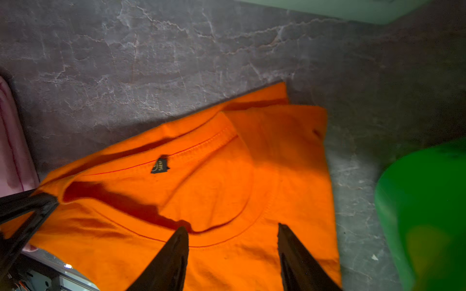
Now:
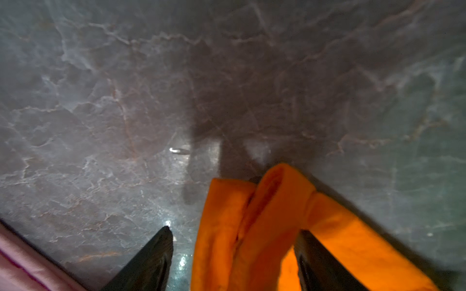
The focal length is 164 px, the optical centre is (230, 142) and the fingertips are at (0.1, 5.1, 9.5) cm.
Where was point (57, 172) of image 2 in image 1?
[80, 80]
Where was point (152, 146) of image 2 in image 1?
[143, 78]
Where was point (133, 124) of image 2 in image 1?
[138, 62]
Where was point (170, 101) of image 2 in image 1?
[162, 55]
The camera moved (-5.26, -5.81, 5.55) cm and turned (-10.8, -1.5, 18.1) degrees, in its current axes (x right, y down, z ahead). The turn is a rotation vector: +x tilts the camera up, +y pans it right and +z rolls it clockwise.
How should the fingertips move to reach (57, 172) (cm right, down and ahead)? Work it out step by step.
Same point in image 1: (80, 80)
Lens distortion: small, but non-square pixels can throw off triangulation
Depth ~ 10.7 cm
Right of the camera ~ -11.3 cm
Down from the camera ~ 1.8 cm
From the fingertips = (right, down, depth) - fingertips = (-11.3, 1.8, 10.7) - (0.1, 5.1, 9.5) = (-11.4, -3.3, 1.2) cm
Would the fingertips close on that exact spot? no
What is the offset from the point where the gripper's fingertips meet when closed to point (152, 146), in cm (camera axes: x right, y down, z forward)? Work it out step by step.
Same point in image 1: (143, 78)
Lens distortion: small, but non-square pixels can throw off triangulation
Depth ~ 9.0 cm
Right of the camera = (x - centre x) * depth / focal length = (152 - 230) * 9.0 / 164 = -4.3 cm
Down from the camera = (y - centre y) * depth / focal length = (146 - 142) * 9.0 / 164 = 0.2 cm
From the fingertips = (right, down, depth) - fingertips = (-4.3, 0.2, 9.0) - (0.1, 5.1, 9.5) = (-4.4, -4.9, -0.5) cm
Would the fingertips close on that exact spot? no
